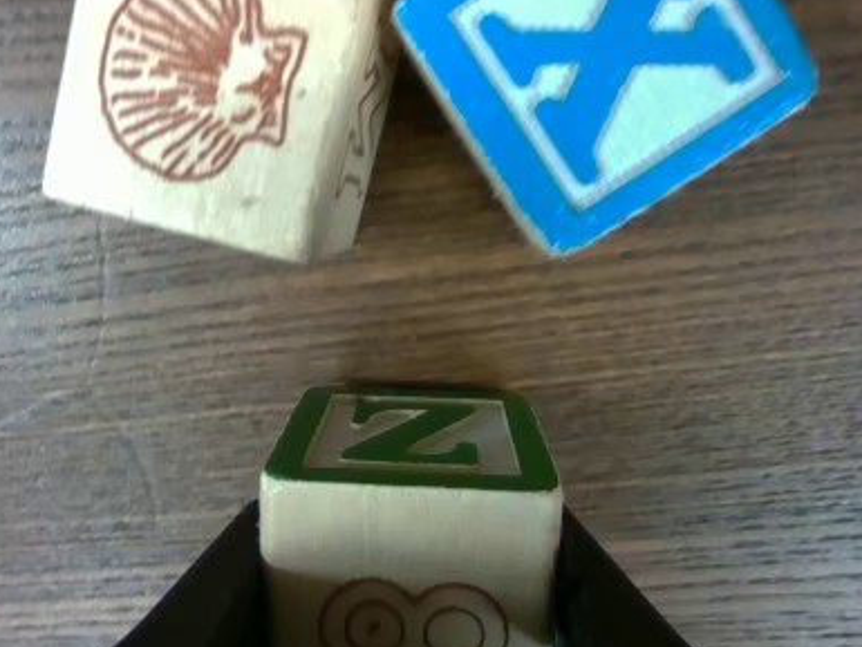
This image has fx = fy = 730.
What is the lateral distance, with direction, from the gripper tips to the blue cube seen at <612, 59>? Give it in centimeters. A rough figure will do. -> 2 cm right to line up with the blue cube seen at <612, 59>.
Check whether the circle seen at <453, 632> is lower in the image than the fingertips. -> Yes.
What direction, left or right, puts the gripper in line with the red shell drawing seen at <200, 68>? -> Confirmed: left.
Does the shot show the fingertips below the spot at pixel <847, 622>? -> No.
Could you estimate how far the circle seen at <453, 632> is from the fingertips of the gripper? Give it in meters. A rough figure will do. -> I'd put it at 0.02 m.
